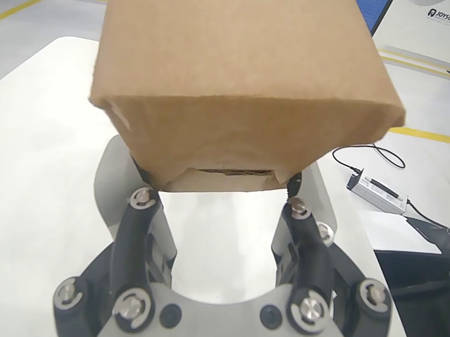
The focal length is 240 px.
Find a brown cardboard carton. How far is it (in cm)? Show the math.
Location: (238, 64)
Edges: (99, 49), (388, 78)
Size in the image = √((388 − 99)² + (78 − 49)²) = 290 px
True size ≈ 7.6 cm
Distance = focal length × true size ÷ size in the image = 240 × 7.6 ÷ 290 = 6.3 cm
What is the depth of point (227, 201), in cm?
31.0
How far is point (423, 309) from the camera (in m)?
0.516
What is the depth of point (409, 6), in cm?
256.6
